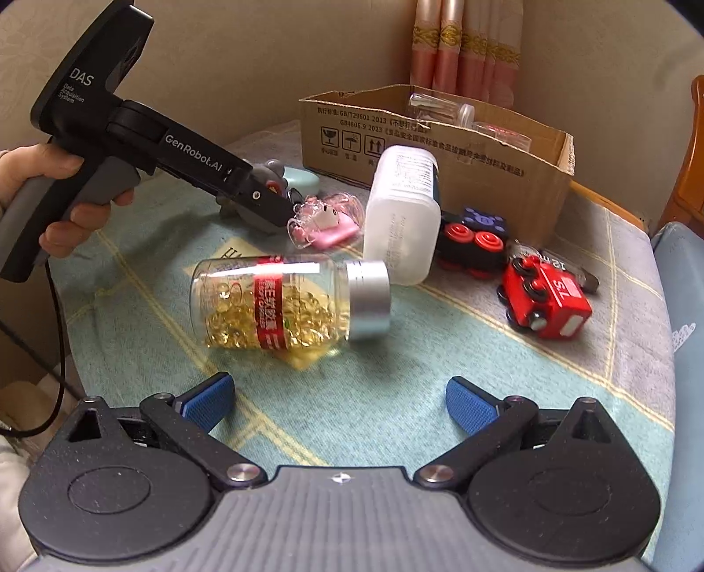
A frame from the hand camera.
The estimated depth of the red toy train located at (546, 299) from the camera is 16.1 cm.
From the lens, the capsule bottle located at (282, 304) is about 14.0 cm away.
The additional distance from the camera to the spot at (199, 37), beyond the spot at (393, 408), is 13.8 cm.
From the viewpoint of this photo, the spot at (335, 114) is 26.3 cm away.
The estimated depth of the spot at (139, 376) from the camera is 15.0 cm.
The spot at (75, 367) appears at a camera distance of 15.2 cm.
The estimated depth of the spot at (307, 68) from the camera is 45.5 cm.
